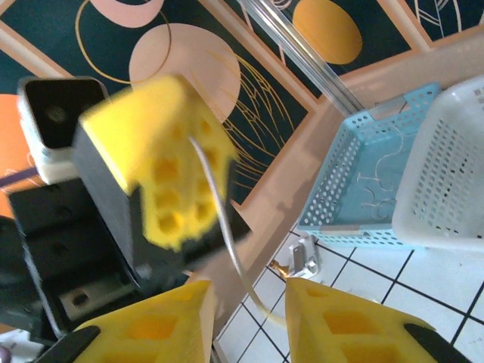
left or right from the gripper to the white basket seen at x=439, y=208 ... right
fingers to the white basket forward along the tool axis ... 11 in
